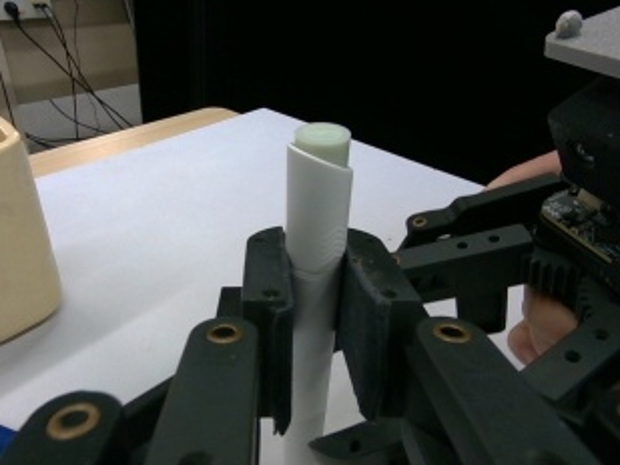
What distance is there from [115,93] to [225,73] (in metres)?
0.607

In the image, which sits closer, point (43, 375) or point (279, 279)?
point (279, 279)

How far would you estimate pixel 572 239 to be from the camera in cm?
13.8

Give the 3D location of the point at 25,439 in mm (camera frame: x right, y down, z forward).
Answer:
(-34, 25, 48)

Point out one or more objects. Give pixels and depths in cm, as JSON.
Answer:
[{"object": "white marker", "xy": [318, 223], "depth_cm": 8.8}]

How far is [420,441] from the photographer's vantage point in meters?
0.068

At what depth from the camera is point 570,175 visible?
0.482ft

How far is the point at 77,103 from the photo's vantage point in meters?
1.653

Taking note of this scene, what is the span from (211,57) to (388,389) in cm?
141.2

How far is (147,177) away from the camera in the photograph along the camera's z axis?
1.324 feet

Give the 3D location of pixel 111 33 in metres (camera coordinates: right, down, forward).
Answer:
(-0.750, -0.755, 1.583)

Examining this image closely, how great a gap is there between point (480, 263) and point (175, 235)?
24.3 cm

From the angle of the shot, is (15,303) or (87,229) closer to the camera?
(15,303)

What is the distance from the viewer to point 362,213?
0.392 metres

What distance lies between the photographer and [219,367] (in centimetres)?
6.1

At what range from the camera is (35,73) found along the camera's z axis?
1442mm

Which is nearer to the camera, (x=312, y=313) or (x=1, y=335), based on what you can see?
(x=312, y=313)

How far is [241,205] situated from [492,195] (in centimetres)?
25.1
